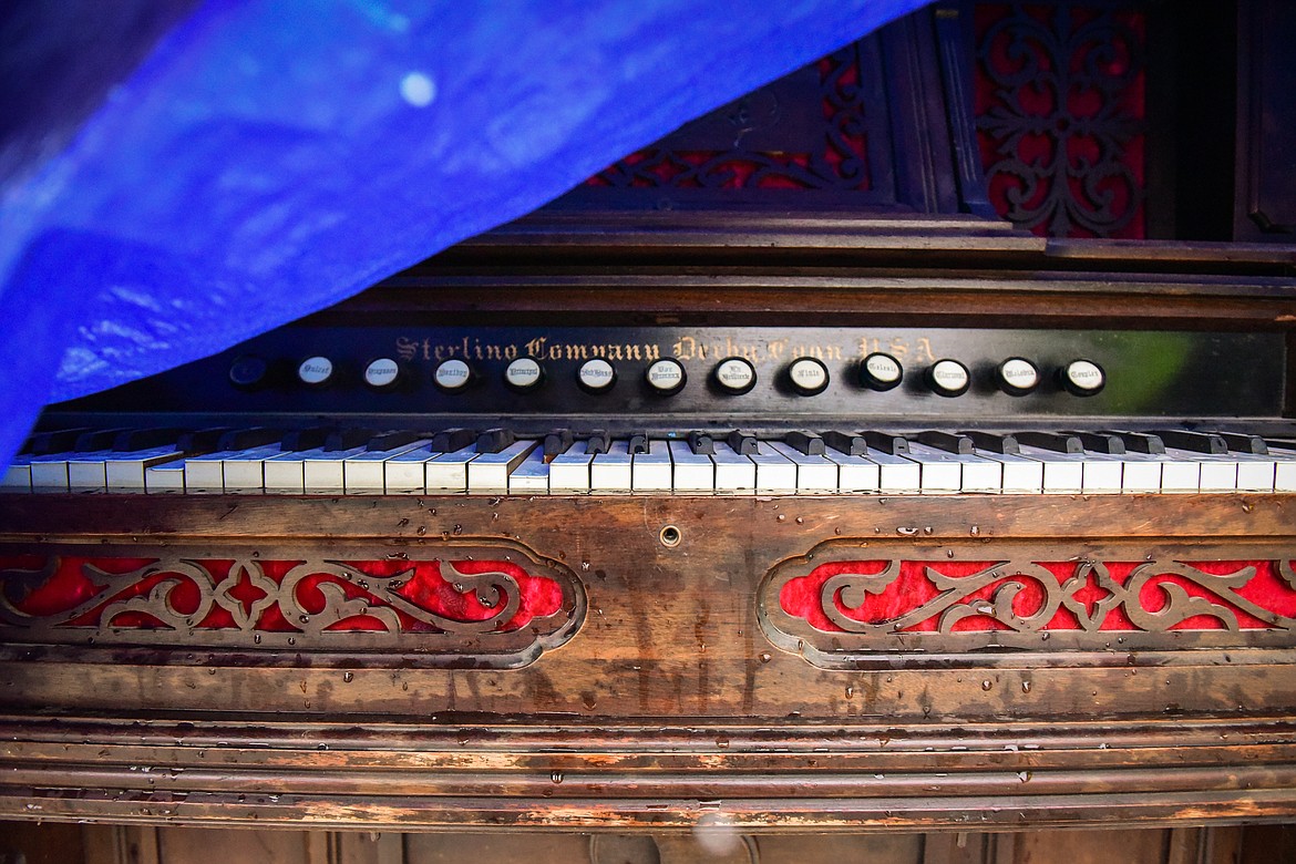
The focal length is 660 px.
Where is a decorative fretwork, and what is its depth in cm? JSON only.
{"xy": [770, 137], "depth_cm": 51.4}
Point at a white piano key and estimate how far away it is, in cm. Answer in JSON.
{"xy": [955, 471], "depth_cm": 37.8}
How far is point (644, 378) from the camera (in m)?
0.476
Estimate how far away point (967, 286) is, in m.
0.463
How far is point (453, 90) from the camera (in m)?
0.274
